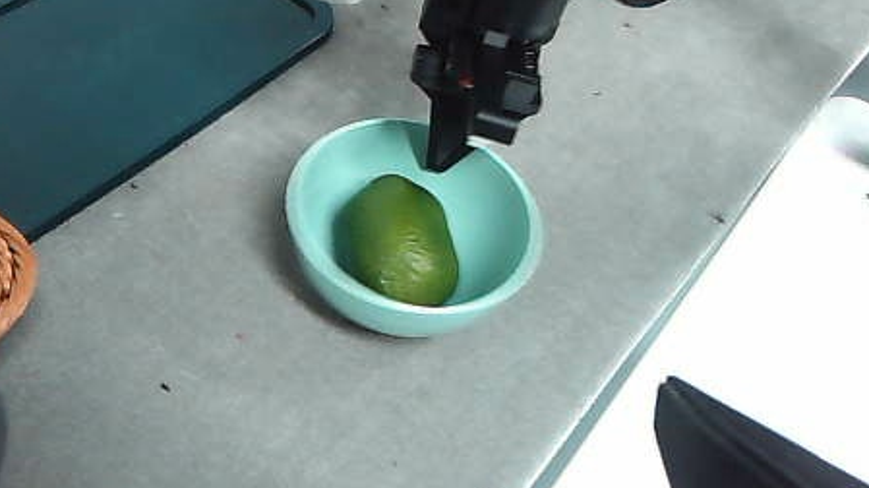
How far in front of the tool tip does the avocado sit along the gripper's pointing direction, ignoring sideways offset, in centimeters? Answer in a sentence. -> The avocado is 28.3cm ahead.
How far in front of the tool tip does the teal bowl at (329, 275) sit along the gripper's pointing direction, ignoring sideways offset, in centimeters? Answer in a sentence. -> The teal bowl is 26.4cm ahead.
Identify whether the avocado is left or right of the gripper in the image. Tell me briefly. -> Right.
Measure the sideways offset of the teal bowl from the jaws. I need it in centimeters. Tell me briefly. -> About 0.3cm left, I think.
